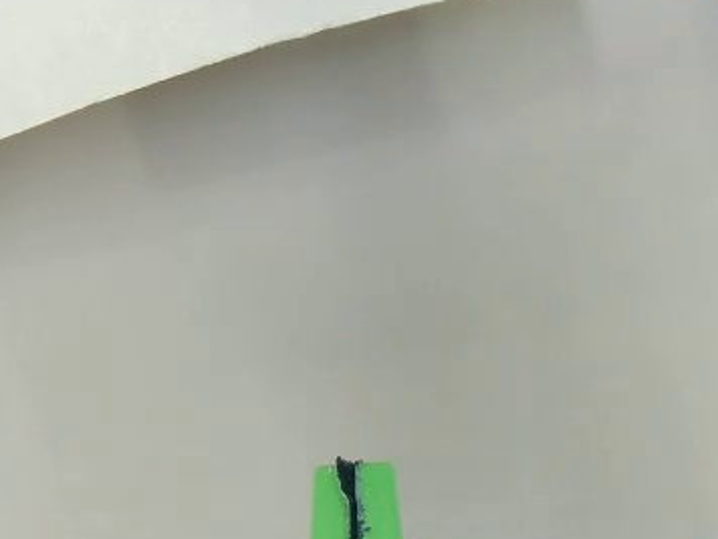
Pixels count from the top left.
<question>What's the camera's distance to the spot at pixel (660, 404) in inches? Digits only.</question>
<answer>15.5</answer>
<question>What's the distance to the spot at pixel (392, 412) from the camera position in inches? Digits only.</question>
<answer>15.6</answer>
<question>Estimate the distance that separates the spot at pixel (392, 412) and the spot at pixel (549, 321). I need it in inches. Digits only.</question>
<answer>3.9</answer>
